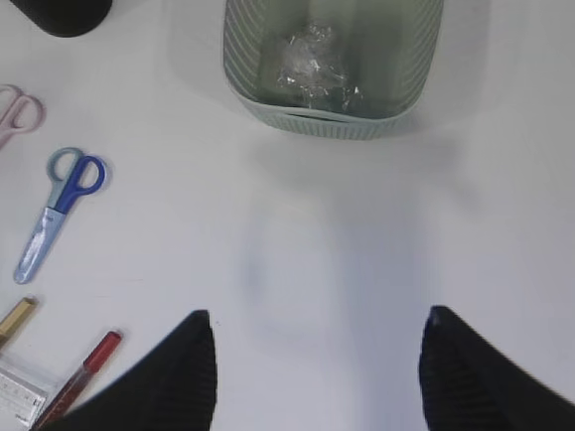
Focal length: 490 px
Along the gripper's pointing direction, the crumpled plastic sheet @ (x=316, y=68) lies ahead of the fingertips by 32.2 centimetres.
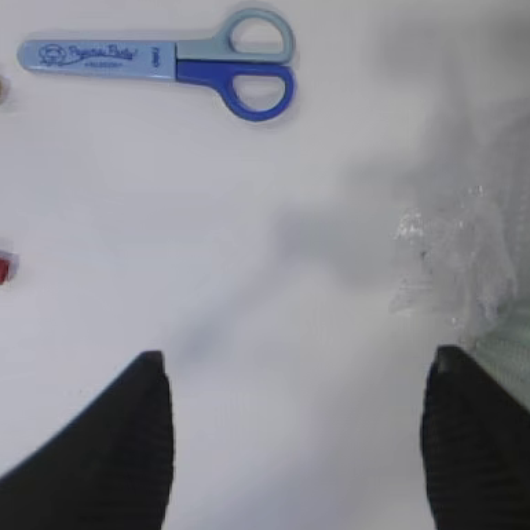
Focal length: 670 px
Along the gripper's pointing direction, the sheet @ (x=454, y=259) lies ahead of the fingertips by 19.6 centimetres.
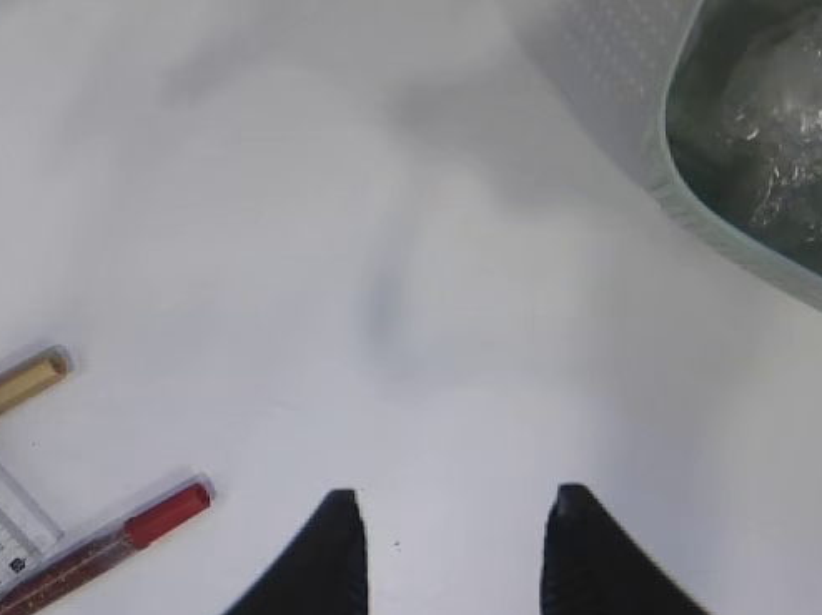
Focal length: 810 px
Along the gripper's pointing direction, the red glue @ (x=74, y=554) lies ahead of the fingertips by 17.5 centimetres.
